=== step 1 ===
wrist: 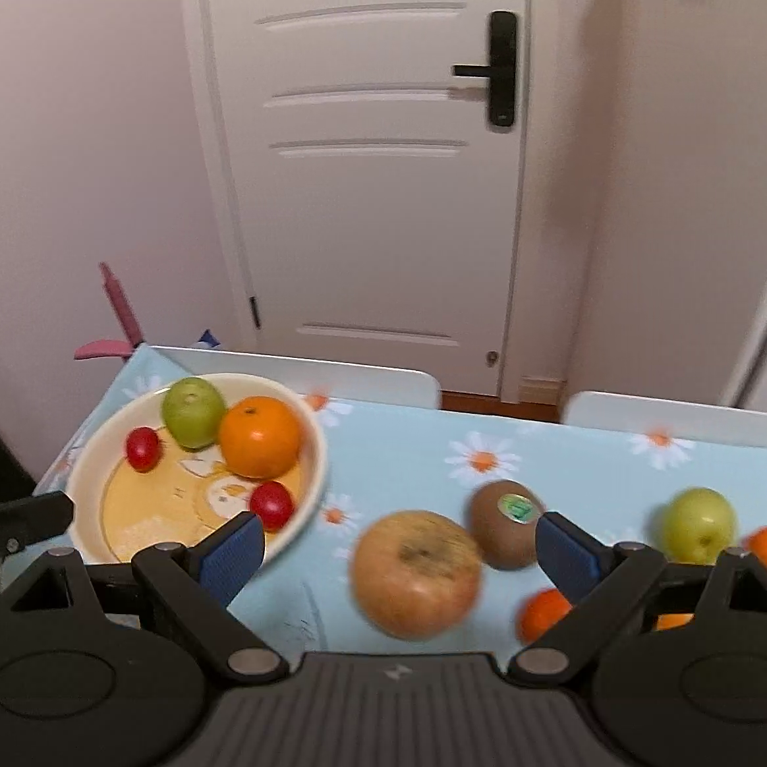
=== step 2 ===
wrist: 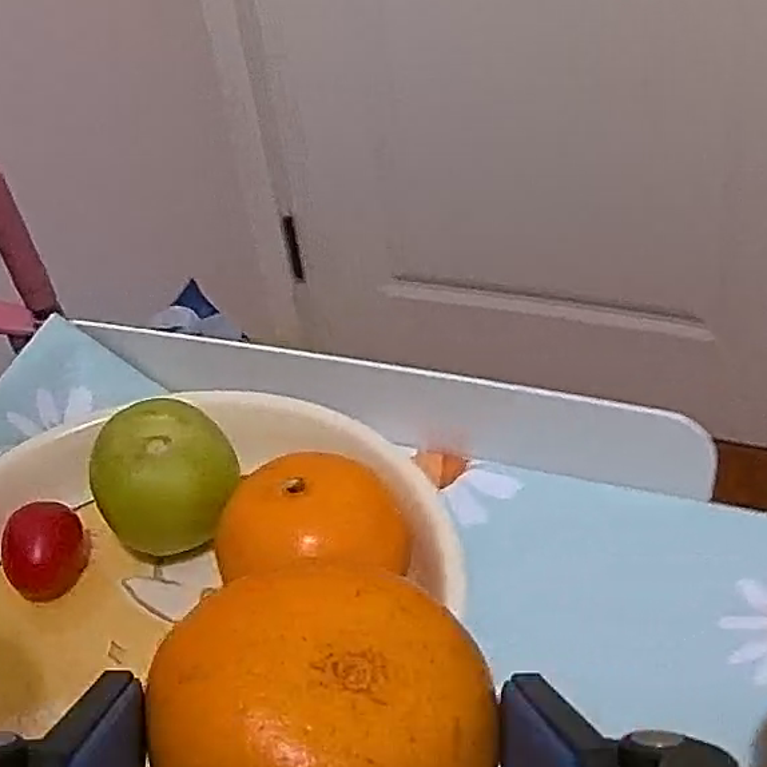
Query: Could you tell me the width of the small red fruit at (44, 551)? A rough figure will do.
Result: 0.03 m.
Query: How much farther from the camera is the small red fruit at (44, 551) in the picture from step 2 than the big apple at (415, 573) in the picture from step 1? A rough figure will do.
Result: 0.11 m.
